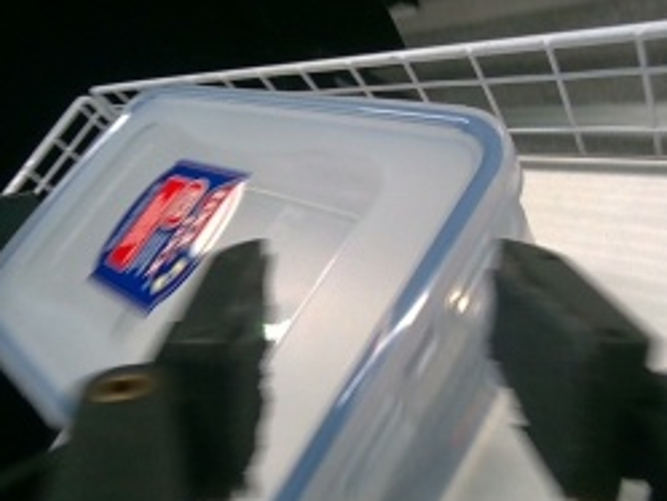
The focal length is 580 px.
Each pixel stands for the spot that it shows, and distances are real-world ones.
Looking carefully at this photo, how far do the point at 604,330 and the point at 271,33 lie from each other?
150.5 cm

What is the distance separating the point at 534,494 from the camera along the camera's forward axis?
0.507 feet

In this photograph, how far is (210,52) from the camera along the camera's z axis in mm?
1369

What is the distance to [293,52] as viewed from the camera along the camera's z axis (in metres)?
1.49

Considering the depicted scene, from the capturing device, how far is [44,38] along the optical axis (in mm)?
1090

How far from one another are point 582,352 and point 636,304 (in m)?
0.11

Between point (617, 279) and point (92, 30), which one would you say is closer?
point (617, 279)

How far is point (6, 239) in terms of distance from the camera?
0.27 meters

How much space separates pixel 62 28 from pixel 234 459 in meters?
1.24

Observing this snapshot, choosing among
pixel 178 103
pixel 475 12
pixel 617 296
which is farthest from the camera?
pixel 475 12

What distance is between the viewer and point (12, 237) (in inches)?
10.53

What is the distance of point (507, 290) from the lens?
3.65 inches

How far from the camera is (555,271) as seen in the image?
9.2 cm

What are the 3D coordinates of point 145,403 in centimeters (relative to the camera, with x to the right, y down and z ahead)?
(-2.1, 1.7, 6.5)

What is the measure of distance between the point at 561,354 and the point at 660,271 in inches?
4.51

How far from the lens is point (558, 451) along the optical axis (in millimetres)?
80

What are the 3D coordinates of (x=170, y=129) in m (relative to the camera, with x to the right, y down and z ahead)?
(-0.065, -0.048, 0.231)

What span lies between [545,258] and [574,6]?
173.7 cm

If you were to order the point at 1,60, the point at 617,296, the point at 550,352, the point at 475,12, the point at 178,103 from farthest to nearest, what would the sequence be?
the point at 475,12, the point at 1,60, the point at 178,103, the point at 617,296, the point at 550,352

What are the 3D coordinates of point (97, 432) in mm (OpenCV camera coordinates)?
(-25, 19, 60)

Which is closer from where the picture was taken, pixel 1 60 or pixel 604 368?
pixel 604 368

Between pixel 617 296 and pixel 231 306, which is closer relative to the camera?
pixel 231 306
